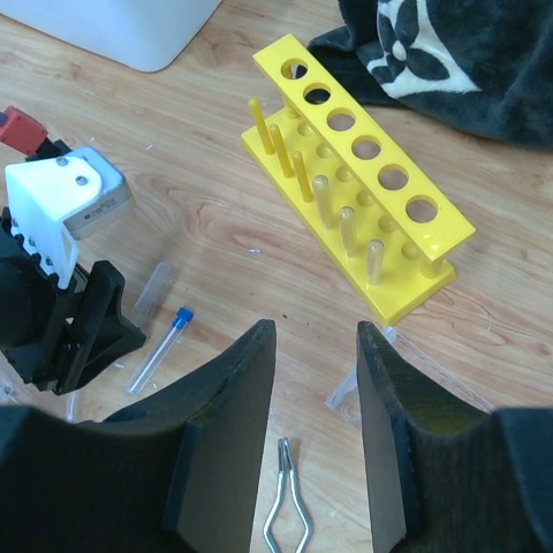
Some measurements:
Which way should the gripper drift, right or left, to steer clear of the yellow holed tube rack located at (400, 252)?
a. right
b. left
b
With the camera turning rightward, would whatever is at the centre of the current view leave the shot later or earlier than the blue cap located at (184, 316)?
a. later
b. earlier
a
